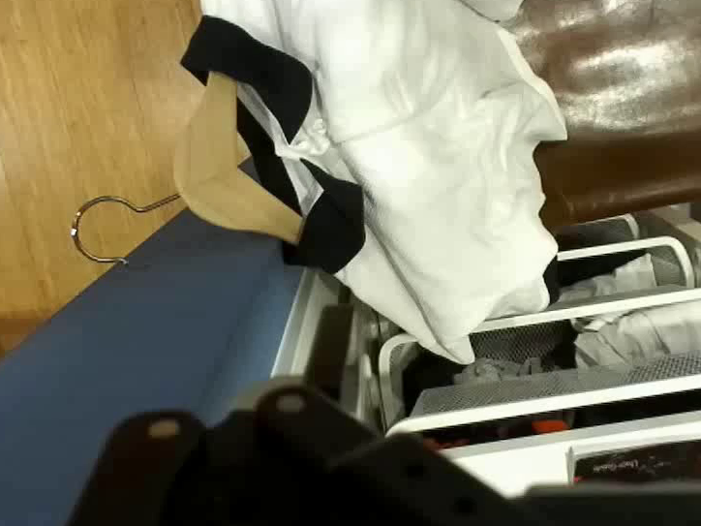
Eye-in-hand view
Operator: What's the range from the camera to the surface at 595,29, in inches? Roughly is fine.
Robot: Around 34 inches.
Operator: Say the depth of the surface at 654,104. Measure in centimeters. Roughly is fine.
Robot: Maybe 89 centimeters.
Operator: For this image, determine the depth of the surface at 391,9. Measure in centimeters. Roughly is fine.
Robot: It's about 51 centimeters away.
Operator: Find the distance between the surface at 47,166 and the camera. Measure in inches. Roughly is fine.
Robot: About 55 inches.
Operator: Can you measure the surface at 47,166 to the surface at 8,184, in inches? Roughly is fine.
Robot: Roughly 3 inches in a straight line.
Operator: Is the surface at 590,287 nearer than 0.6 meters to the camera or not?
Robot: No.
